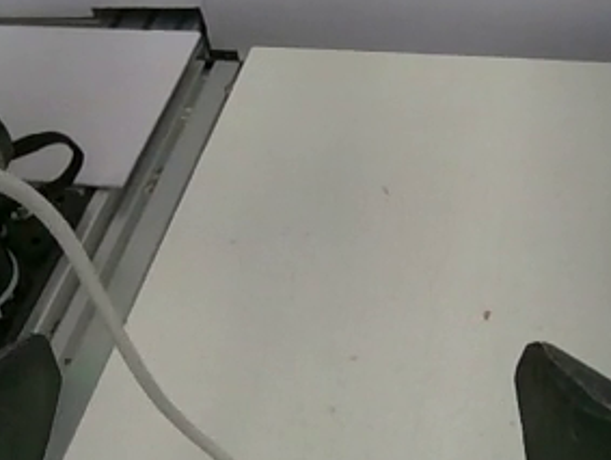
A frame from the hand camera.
Query: What distance is the point at (x=52, y=165) from the camera at, in inches? Number only.
Result: 23.8
Query: how far the point at (x=11, y=296) from the point at (x=52, y=165)
(in inches) Number only.
Result: 4.9
Query: From the camera, how far is the point at (x=391, y=158), in inches? Number only.
Result: 22.8
Query: Checking: how far is the point at (x=11, y=296) from my camera right now, in inches? Number only.
Result: 20.2
Query: Tell me how far into the scene the point at (x=106, y=314) sits, measured from the camera. (in inches) Number only.
Result: 19.8
